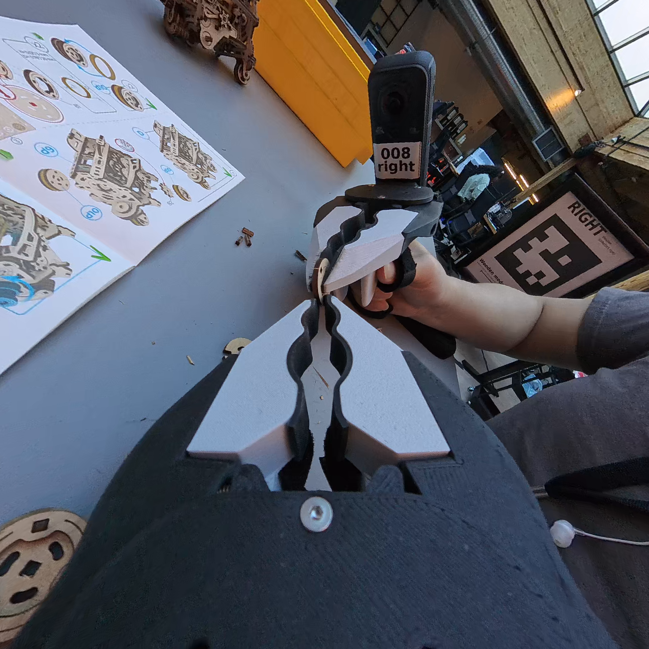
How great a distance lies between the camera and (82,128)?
153mm

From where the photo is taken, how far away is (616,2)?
4.224m

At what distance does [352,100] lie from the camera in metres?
0.393

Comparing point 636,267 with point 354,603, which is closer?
point 354,603

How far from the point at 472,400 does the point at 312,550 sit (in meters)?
2.410

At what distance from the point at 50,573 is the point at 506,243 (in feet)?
2.905

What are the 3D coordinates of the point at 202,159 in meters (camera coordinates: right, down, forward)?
(-0.098, -0.133, 0.219)

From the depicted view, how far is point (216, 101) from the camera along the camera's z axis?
0.280m

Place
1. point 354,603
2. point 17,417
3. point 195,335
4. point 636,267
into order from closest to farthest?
point 354,603 → point 17,417 → point 195,335 → point 636,267

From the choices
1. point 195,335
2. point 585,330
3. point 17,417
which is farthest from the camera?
point 585,330

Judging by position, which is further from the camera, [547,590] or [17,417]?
[17,417]

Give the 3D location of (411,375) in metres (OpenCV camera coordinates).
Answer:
(0.028, 0.016, 0.086)

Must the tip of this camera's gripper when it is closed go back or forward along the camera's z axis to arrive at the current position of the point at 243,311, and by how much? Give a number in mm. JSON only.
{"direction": "forward", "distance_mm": 20}

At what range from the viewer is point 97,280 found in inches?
4.70

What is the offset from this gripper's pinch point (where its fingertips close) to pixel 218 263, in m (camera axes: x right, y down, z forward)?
(-0.069, -0.025, 0.025)

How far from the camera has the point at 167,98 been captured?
0.225 metres

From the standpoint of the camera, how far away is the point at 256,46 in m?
0.380

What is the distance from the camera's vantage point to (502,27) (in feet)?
15.963

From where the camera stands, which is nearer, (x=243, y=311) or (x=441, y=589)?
(x=441, y=589)

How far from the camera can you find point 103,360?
0.368 feet

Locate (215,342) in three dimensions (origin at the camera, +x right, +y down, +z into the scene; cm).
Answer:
(-6.0, 1.0, 15.0)

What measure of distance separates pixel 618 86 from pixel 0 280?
336.68 inches

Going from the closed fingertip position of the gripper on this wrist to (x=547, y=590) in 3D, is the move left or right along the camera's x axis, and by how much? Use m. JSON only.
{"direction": "right", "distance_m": 0.037}

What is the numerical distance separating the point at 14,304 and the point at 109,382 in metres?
0.041

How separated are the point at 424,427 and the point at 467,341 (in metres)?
0.355

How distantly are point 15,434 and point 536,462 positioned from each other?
0.351m

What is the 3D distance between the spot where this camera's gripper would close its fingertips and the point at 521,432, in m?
0.274
